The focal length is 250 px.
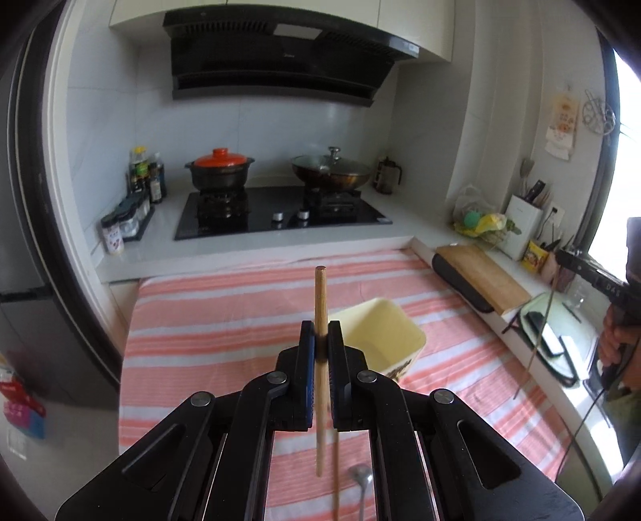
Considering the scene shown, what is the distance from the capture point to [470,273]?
2.075 ft

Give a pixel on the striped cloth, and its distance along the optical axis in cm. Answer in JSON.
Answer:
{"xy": [224, 321], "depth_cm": 50.1}

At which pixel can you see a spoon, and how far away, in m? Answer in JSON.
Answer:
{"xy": [359, 475], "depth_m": 0.270}

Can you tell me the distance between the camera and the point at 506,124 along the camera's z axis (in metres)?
0.684

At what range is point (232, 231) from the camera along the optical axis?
711mm

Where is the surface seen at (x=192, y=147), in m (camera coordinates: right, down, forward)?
(-0.557, -0.521, 0.903)

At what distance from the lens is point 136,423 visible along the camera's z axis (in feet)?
0.879

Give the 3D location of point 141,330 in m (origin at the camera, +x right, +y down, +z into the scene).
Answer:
(-0.391, 0.144, 0.430)

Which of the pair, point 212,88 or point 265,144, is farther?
point 265,144

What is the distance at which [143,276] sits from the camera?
0.560 metres

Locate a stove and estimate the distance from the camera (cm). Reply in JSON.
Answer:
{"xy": [281, 215], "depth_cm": 77.2}

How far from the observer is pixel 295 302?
579mm

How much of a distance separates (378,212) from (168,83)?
42.51 inches

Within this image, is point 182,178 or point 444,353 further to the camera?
point 182,178

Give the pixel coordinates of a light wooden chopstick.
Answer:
(319,297)

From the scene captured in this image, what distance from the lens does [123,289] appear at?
0.560 meters

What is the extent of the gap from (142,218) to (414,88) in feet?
4.296

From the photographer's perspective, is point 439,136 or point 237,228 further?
point 439,136

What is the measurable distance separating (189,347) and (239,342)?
105 millimetres

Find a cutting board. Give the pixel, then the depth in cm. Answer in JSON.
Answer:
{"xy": [481, 277], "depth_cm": 62.4}

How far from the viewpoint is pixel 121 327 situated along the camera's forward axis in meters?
0.597

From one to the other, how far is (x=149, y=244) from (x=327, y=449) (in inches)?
27.34

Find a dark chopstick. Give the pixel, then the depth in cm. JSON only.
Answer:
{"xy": [337, 473], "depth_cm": 27.4}
